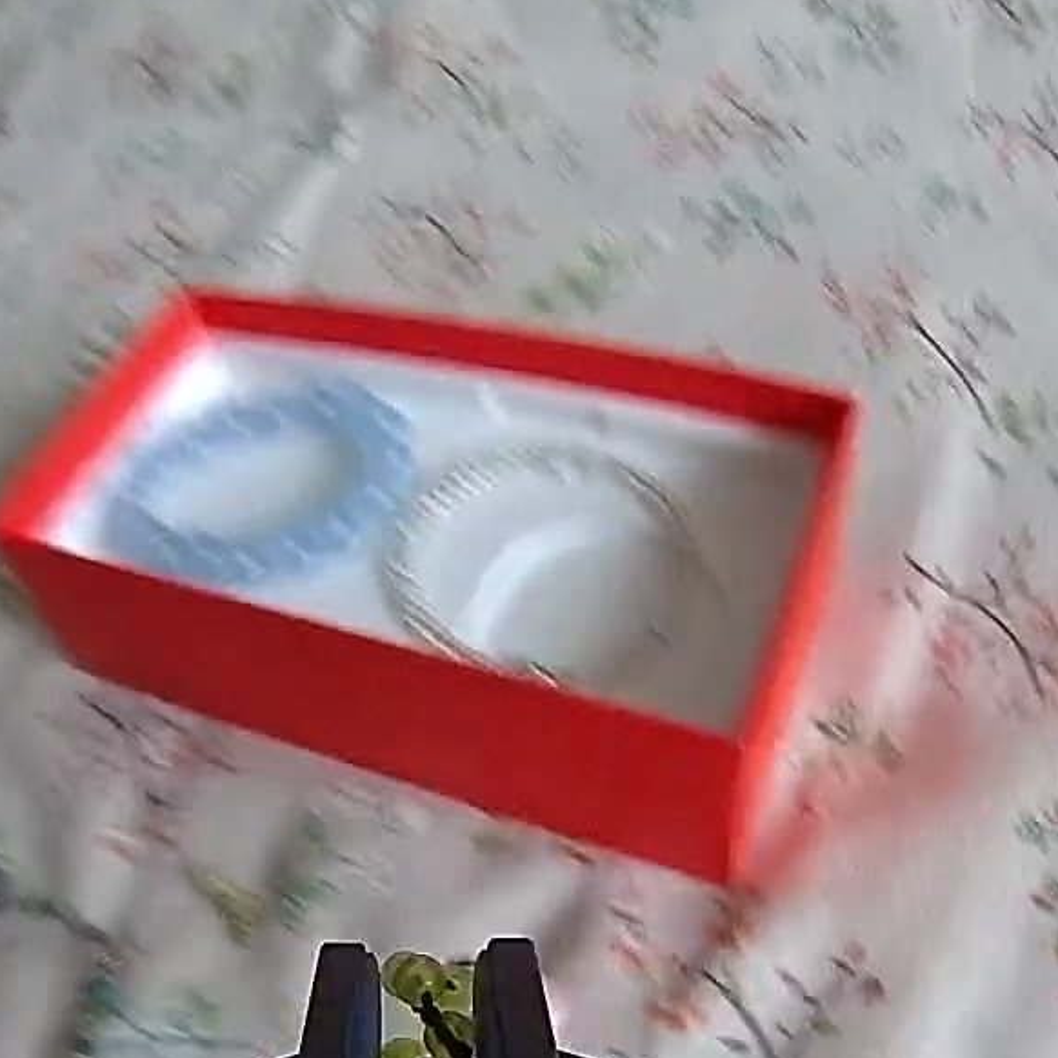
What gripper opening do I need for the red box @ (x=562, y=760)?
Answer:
Around 10.8 cm, I'd say.
